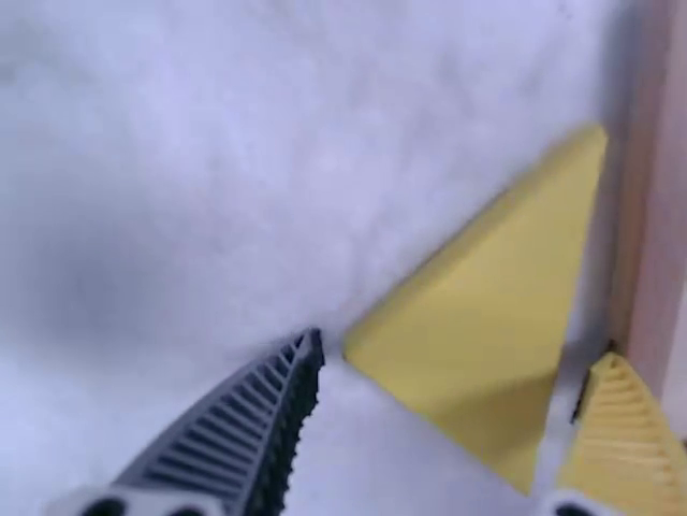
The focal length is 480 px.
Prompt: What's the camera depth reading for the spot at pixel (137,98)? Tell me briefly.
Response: Its depth is about 3.6 inches.

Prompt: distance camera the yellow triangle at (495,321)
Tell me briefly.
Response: Maybe 4.3 inches.

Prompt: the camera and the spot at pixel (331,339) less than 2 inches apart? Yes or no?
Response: No

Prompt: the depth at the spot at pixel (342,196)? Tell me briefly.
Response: 3.9 inches.

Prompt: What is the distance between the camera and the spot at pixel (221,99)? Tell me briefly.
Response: Maybe 3.6 inches.

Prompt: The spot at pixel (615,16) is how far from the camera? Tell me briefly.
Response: Depth: 3.4 inches.

